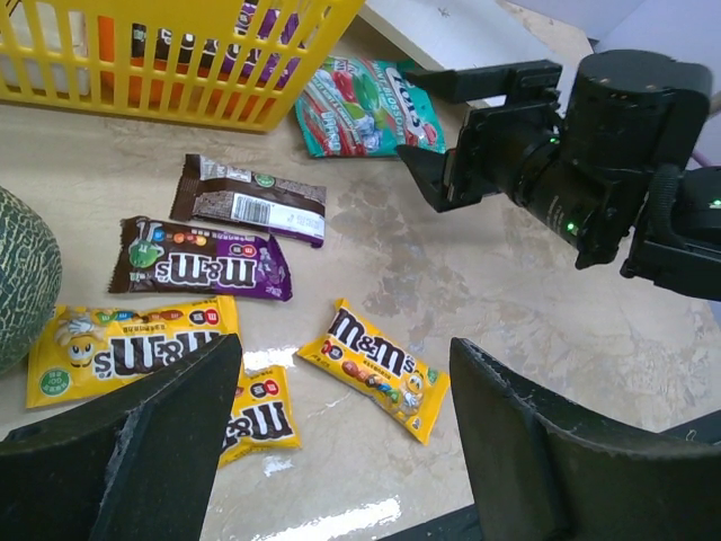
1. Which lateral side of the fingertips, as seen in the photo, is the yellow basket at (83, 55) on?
Left
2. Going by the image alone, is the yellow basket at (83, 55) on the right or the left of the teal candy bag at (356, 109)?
Left
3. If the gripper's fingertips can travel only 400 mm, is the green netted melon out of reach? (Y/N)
N
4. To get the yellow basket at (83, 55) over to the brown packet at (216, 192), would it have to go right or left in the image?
Right
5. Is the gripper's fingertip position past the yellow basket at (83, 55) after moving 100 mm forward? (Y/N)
N
